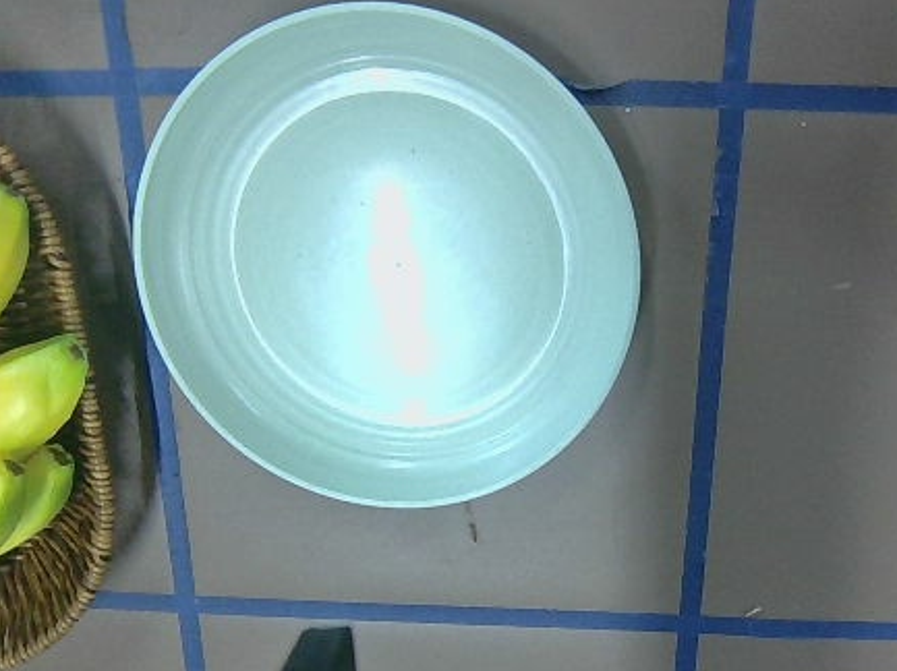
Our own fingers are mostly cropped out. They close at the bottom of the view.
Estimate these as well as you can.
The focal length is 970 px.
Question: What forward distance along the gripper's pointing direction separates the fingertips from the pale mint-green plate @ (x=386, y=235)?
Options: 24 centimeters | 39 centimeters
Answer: 24 centimeters

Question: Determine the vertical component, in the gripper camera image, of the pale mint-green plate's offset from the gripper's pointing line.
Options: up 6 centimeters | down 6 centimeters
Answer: up 6 centimeters

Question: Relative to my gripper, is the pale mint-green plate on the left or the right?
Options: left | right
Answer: left

